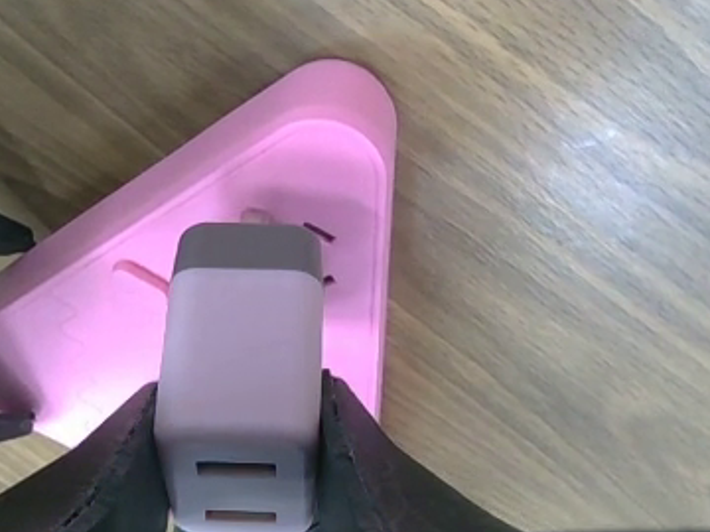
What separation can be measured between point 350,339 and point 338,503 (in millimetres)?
95

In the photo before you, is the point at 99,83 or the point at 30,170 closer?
the point at 99,83

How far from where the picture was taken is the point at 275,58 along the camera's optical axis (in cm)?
18.0

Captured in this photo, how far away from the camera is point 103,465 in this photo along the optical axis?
0.10 m

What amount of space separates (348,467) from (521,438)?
5.63 inches

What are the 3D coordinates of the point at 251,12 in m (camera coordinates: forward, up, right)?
(0.175, 0.057, -0.023)

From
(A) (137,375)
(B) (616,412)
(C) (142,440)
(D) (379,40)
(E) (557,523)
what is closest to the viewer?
(C) (142,440)

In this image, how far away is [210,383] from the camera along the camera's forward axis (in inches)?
4.71

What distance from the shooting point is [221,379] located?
12.0cm

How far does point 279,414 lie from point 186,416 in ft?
0.05

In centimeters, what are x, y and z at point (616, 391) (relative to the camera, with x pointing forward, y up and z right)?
(21.2, -3.3, 6.8)

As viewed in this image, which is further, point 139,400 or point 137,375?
point 137,375

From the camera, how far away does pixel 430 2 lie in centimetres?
16.5

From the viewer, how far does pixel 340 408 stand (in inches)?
4.85

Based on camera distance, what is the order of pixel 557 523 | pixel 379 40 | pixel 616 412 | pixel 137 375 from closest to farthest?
pixel 379 40 < pixel 137 375 < pixel 616 412 < pixel 557 523

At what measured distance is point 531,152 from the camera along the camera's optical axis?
0.18 meters

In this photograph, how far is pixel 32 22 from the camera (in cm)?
19.0

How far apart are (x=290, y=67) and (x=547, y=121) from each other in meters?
0.06

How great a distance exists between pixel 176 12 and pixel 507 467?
160 mm

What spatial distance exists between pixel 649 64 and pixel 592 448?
11.2 cm

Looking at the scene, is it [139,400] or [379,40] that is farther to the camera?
[379,40]

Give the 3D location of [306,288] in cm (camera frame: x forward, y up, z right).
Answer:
(13.0, -0.4, -0.8)

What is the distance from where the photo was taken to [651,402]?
211 mm
